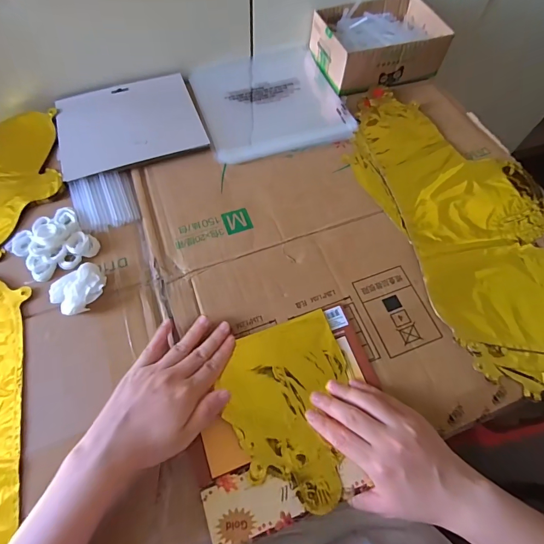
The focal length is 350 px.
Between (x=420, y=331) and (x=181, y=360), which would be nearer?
(x=181, y=360)

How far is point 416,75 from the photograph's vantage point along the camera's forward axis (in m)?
0.559

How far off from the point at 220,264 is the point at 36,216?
24.1 cm

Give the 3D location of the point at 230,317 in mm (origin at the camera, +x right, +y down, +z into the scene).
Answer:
(-47, 49, 388)

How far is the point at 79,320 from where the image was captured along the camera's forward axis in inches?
14.68

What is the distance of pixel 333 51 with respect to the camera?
515 millimetres

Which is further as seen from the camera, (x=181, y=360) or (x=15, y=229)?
(x=15, y=229)

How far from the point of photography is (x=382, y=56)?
1.668 feet

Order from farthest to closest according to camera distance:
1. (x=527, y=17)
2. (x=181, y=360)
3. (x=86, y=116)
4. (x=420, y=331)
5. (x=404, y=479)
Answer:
1. (x=527, y=17)
2. (x=86, y=116)
3. (x=420, y=331)
4. (x=181, y=360)
5. (x=404, y=479)

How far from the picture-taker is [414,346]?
0.388 m

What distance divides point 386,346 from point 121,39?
66.5cm

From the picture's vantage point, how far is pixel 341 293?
40.6 cm

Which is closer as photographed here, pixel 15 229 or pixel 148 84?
pixel 15 229

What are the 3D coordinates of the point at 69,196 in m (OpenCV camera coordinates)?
(-0.266, -0.100, 0.444)

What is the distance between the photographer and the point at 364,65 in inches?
20.11

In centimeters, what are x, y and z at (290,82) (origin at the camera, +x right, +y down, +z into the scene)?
(2.9, -31.0, 55.1)

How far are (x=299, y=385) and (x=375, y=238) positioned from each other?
201 millimetres

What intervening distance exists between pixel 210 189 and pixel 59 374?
0.271 metres

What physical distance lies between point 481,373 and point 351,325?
0.457 feet

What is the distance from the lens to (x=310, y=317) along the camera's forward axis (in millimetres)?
391

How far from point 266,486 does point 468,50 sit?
1.423 m

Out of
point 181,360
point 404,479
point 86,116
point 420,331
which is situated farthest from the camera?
point 86,116

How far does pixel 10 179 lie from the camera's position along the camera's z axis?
0.453m
